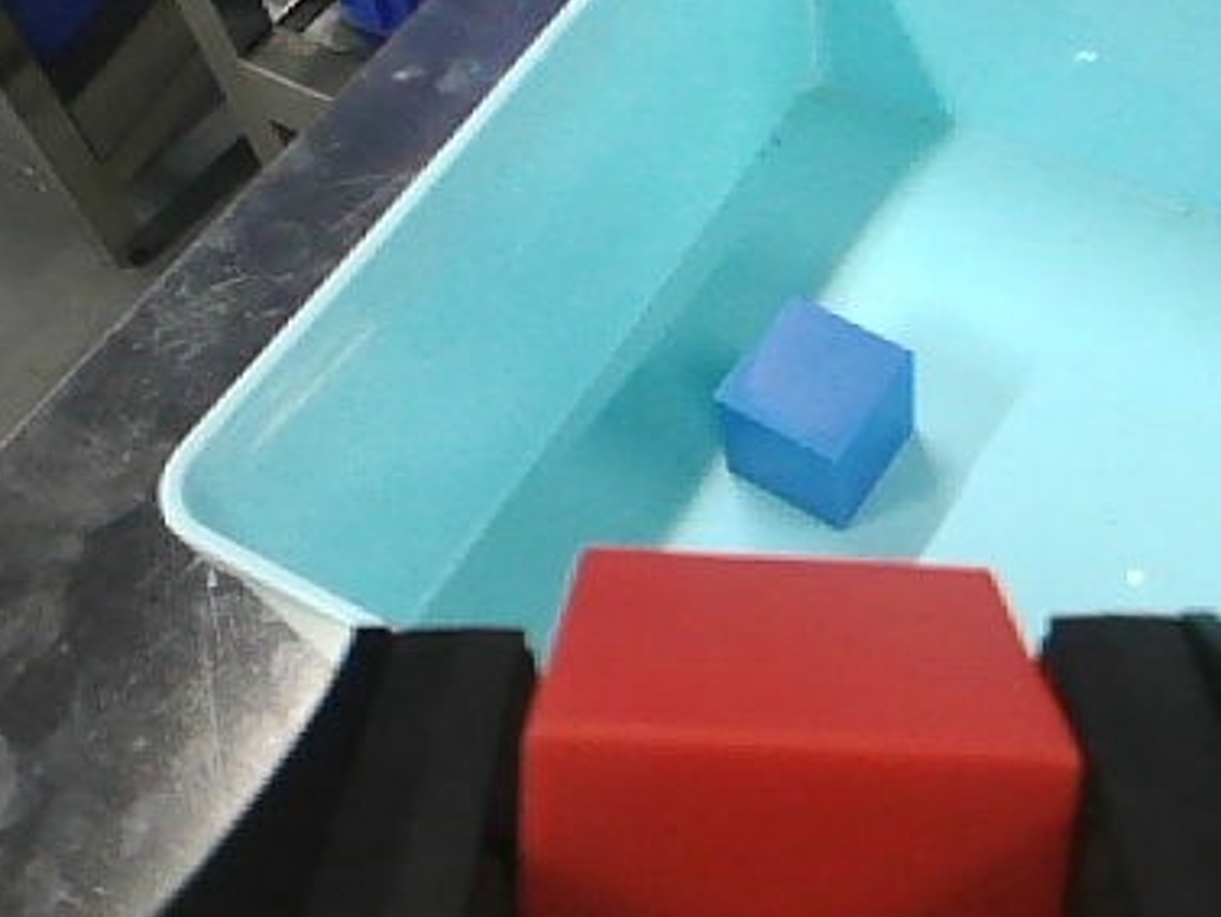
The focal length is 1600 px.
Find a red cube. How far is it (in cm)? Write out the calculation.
Position in the image: (798, 753)
Endpoints: (523, 837), (1070, 837)
Size in pixels = 1070 − 523 = 547 px
Actual size ≈ 3.3 cm
Depth = focal length × actual size / size in pixels = 1600 × 3.3 / 547 = 9.7 cm
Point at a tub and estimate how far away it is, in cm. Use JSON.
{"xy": [493, 218], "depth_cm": 35.3}
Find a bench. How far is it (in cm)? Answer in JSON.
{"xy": [40, 801], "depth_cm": 36.0}
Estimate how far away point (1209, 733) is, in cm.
9.6
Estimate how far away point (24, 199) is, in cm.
153.2
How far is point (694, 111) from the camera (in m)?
0.416
